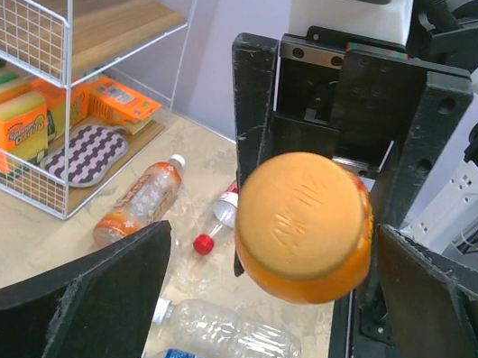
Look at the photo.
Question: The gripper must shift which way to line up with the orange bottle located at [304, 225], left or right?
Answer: right

